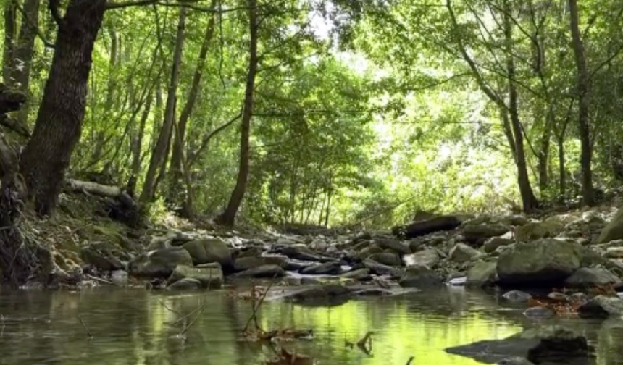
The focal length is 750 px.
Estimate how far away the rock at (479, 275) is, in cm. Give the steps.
Edges: (466, 276), (496, 276)
Actual span ≈ 31.6 cm
Span in pixels = 496 - 466 = 30 px
Distance from the camera = focal length · actual span / span in pixels = 750 · 31.6 / 30 = 790.0 cm
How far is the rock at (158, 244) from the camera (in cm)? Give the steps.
Edges: (145, 248), (171, 244)
Actual span ≈ 34.8 cm
Span in pixels = √((171 - 145)² + (248 - 244)²) = 26 px
Distance from the camera = focal length · actual span / span in pixels = 750 · 34.8 / 26 = 1003.8 cm
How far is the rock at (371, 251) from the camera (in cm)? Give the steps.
Edges: (358, 256), (380, 247)
Actual span ≈ 35.5 cm
Span in pixels = √((380 - 358)² + (256 - 247)²) = 24 px
Distance from the camera = focal length · actual span / span in pixels = 750 · 35.5 / 24 = 1109.4 cm
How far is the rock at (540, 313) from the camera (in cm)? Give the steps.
Edges: (523, 312), (554, 312)
Actual span ≈ 22.0 cm
Span in pixels = 554 - 523 = 31 px
Distance from the camera = focal length · actual span / span in pixels = 750 · 22.0 / 31 = 532.3 cm
